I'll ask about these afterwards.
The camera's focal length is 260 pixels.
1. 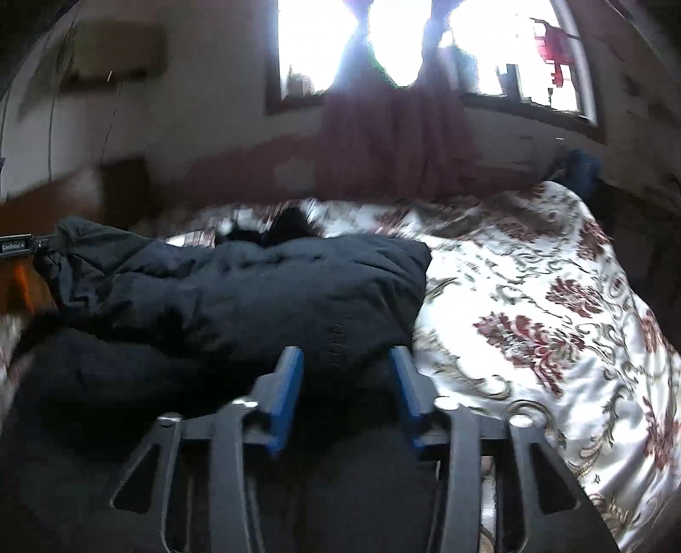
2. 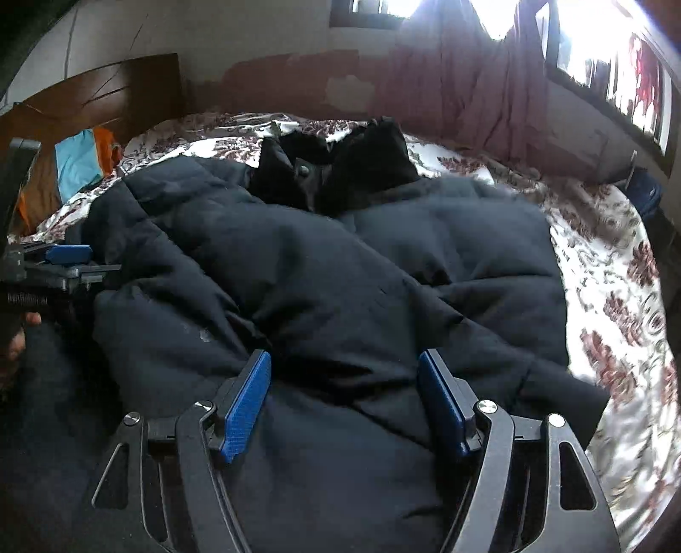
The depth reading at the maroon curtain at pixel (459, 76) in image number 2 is 0.63 metres.
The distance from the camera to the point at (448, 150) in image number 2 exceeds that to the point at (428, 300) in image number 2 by 0.54 metres.
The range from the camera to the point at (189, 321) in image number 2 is 0.12 metres.
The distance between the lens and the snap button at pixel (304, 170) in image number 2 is 0.30 metres.
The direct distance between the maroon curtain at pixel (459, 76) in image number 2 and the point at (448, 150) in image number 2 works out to 0.35 metres.
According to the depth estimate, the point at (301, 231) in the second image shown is 0.14 metres from the camera.
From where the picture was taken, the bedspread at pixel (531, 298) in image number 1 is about 0.39 metres away.
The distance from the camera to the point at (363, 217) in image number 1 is 0.80 metres.
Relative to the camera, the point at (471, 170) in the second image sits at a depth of 0.57 metres.
